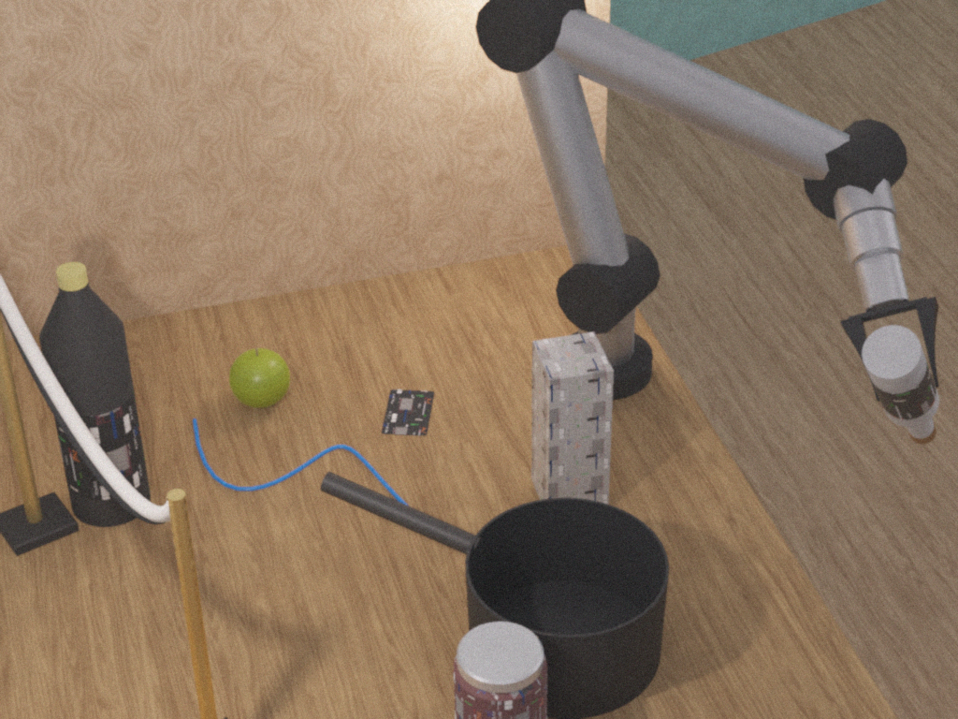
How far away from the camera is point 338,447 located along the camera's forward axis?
2.11m

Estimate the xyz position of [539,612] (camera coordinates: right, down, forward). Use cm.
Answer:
(6.3, 26.2, 188.7)

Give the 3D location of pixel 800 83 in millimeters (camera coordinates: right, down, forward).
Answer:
(836, -716, 4732)

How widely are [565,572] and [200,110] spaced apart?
2.393 ft

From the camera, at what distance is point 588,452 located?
1966 millimetres

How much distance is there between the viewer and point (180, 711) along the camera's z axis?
5.869ft

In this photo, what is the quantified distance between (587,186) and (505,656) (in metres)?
0.63

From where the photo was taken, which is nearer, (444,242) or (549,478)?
(549,478)

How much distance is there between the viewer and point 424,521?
182.4cm

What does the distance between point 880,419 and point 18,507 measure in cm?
204.9

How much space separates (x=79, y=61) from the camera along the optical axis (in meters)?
2.11

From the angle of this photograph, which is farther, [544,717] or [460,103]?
[460,103]

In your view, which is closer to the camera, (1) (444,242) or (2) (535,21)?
(2) (535,21)

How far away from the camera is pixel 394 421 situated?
215.3cm

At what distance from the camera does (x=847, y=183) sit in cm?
205.9

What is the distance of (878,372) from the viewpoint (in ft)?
6.13

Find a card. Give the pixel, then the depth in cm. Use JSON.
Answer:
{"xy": [408, 412], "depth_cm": 216.7}

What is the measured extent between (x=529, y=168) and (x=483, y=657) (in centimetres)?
89.2

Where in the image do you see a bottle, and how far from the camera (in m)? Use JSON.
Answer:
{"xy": [903, 380], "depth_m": 1.867}
